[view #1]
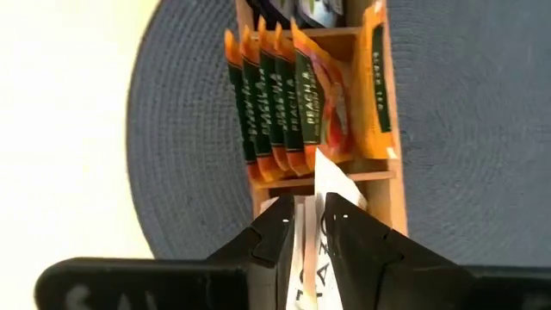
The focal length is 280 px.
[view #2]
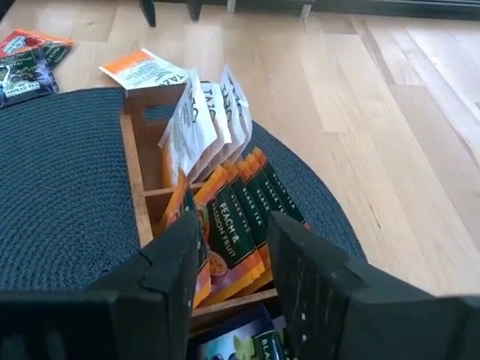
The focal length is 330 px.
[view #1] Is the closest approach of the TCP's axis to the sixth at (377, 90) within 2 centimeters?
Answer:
no
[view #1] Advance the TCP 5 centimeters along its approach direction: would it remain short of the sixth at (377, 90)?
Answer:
no
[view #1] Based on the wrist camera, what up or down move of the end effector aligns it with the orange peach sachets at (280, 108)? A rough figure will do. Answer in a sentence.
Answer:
It's 3 centimeters up.
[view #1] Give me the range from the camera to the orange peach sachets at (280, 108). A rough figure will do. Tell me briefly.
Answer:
Close to 12 centimeters.
